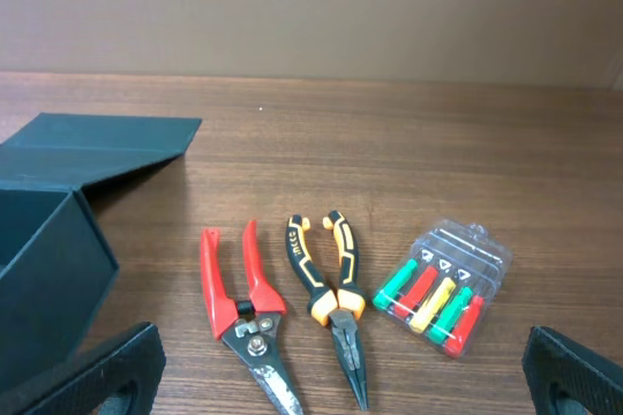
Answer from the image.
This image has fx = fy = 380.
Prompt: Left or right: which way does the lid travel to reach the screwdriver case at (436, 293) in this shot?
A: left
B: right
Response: B

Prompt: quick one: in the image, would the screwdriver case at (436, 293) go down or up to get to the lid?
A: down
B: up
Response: B

